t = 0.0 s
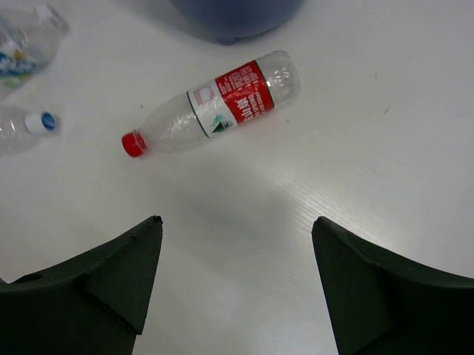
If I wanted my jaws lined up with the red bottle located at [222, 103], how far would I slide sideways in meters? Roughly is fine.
0.02m left
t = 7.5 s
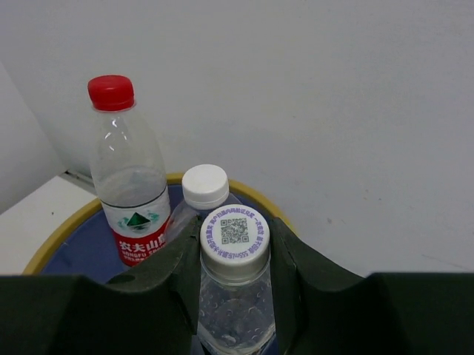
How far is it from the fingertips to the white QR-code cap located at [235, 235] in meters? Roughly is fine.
0.03m
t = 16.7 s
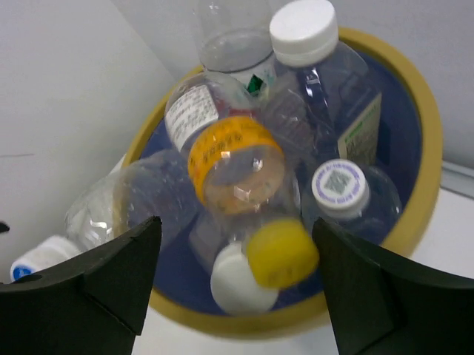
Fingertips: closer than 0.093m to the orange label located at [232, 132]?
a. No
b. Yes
b
